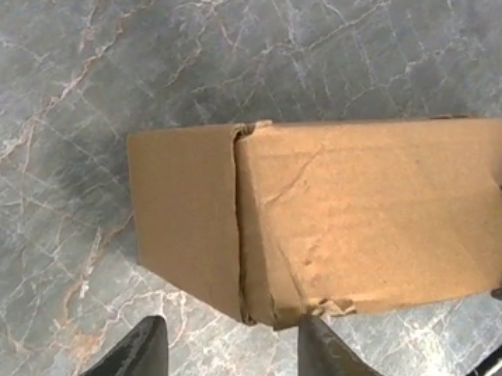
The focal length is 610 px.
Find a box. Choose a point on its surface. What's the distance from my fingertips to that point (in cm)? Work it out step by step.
Where the fingertips would meet: at (230, 329), depth ≈ 14.9 cm
Box: at (309, 216), depth ≈ 15.0 cm
Forward = object depth − fingertip depth = 15.0 − 14.9 = 0.1 cm
Right of the fingertips ≈ 1.9 cm
Down from the fingertips ≈ -2.8 cm
Total distance = √(forward² + right² + down²) = √(0.1² + 1.9² + (-2.8)²) = 3.4 cm
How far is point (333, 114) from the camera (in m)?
0.263
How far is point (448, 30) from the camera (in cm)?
28.4
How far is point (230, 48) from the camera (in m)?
0.238
